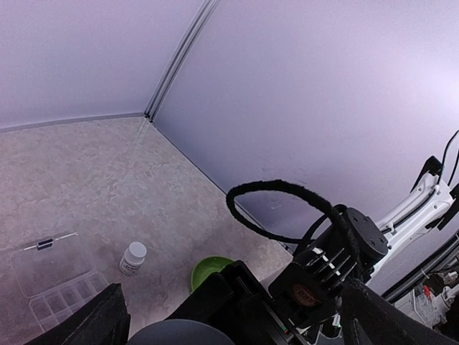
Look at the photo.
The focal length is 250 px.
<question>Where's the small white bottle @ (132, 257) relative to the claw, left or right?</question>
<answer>left</answer>
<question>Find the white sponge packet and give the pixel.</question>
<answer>I don't see the white sponge packet anywhere in the frame.</answer>
